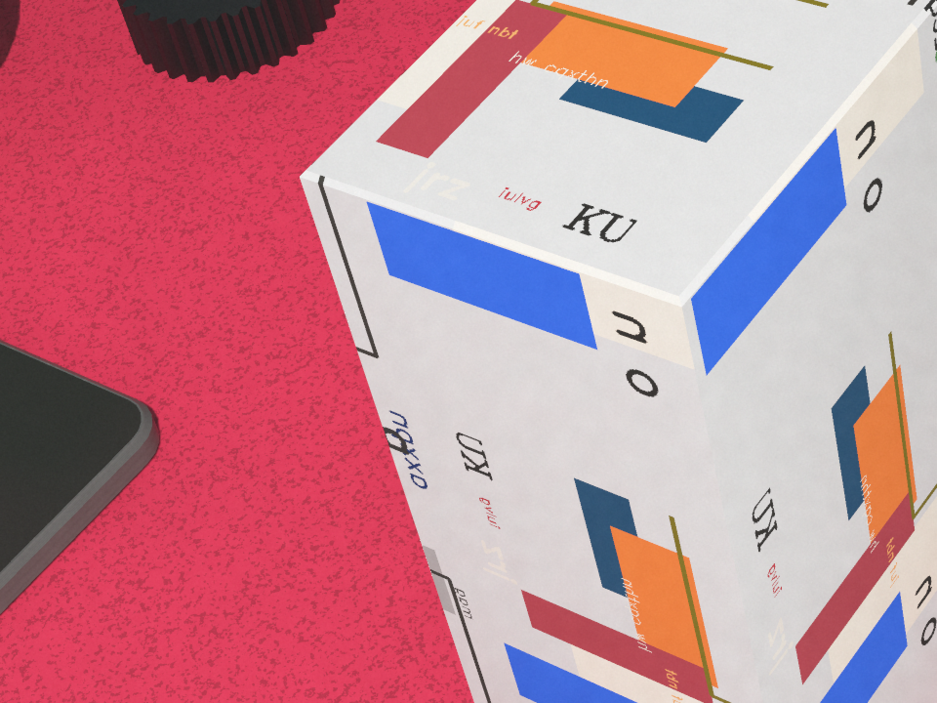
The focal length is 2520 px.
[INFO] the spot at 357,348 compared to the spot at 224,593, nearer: The spot at 357,348.
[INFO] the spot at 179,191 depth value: 0.594 metres.
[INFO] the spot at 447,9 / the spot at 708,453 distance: 0.318 metres.
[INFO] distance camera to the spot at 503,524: 0.370 metres.
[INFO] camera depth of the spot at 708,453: 0.324 metres.
